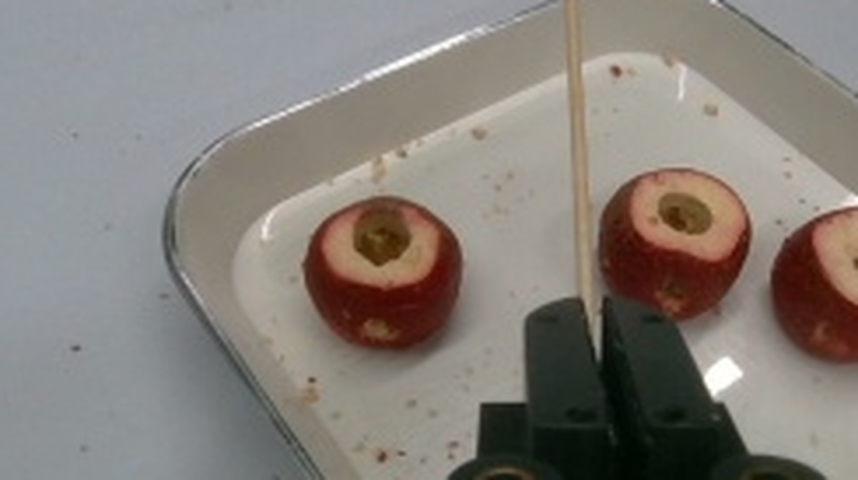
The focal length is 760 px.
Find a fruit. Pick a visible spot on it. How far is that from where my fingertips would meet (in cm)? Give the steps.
Where the fingertips would meet: pixel (584, 362), depth ≈ 11.2 cm
Fruit: pixel (383, 261), depth ≈ 14.5 cm
Forward = object depth - fingertip depth = 14.5 - 11.2 = 3.3 cm
Right of the fingertips ≈ -3.5 cm
Down from the fingertips ≈ -1.7 cm
Distance = √(forward² + right² + down²) = √(3.3² + (-3.5)² + (-1.7)²) = 5.1 cm
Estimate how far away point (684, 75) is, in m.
0.203
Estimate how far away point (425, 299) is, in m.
0.137
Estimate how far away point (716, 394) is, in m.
0.148
